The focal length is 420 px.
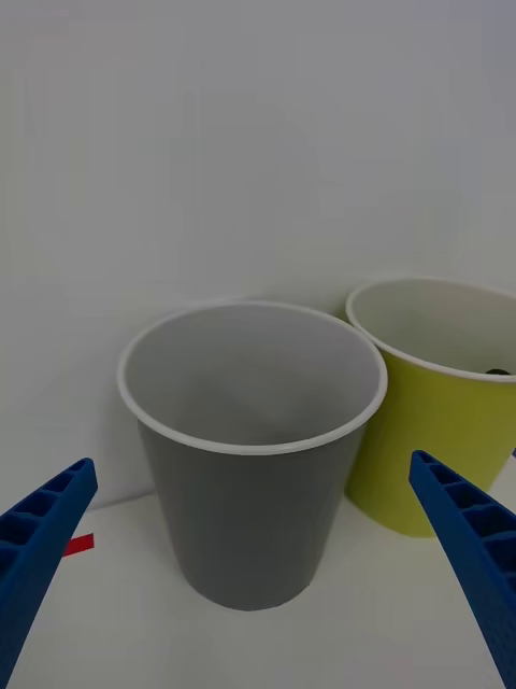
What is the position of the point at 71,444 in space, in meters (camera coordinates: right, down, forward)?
(-0.190, 0.100, 0.432)

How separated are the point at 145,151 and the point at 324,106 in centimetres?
16.1

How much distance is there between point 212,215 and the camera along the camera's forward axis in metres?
0.376

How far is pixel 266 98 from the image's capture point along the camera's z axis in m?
0.346

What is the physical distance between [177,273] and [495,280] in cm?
42.1

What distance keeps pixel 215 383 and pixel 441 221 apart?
0.312 meters

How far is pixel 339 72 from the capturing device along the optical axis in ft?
1.175

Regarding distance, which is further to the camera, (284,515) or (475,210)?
(475,210)

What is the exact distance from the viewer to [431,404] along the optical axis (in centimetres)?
35.8

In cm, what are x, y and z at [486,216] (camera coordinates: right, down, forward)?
(27.3, -15.4, 49.8)

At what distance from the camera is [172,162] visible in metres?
0.343

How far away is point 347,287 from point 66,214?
11.41 inches

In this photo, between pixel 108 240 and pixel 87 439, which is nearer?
pixel 108 240

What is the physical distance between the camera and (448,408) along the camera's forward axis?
1.158ft

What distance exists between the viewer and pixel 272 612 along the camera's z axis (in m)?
0.389

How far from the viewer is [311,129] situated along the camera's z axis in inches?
14.71
